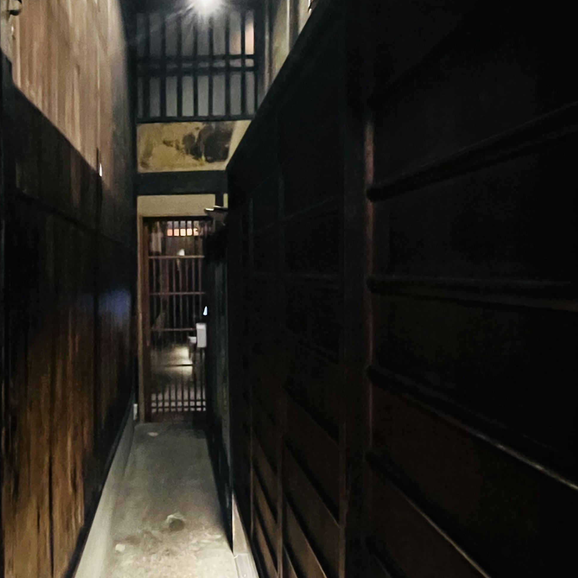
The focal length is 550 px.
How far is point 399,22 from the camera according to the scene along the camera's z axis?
4.77 feet

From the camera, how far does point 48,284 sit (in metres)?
2.55

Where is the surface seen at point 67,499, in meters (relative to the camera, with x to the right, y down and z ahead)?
(-1.24, 1.18, 2.85)

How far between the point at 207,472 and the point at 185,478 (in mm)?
329

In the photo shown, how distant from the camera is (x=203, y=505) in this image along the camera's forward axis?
5481mm

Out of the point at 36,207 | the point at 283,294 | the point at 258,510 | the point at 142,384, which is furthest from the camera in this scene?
the point at 142,384

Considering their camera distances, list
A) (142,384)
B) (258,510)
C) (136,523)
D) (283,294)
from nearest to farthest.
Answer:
1. (283,294)
2. (258,510)
3. (136,523)
4. (142,384)

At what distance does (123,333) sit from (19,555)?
461 cm

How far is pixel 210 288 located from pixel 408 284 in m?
5.33

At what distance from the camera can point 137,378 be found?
836 centimetres

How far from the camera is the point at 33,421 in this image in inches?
86.2

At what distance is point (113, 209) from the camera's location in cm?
556

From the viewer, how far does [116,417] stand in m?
5.37

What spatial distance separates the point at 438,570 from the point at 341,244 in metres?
0.89

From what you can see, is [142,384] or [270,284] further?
[142,384]

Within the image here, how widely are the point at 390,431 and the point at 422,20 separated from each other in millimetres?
994

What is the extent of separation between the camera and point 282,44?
6.36 meters

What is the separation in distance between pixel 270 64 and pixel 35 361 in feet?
20.1

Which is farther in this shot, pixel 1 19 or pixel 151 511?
pixel 151 511

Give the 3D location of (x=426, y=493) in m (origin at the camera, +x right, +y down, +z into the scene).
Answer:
(0.30, 0.47, 1.31)

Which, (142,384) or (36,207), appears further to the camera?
(142,384)

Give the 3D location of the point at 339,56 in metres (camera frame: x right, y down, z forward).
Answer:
(0.14, -0.71, 1.79)

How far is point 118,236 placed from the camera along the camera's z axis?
6001 millimetres
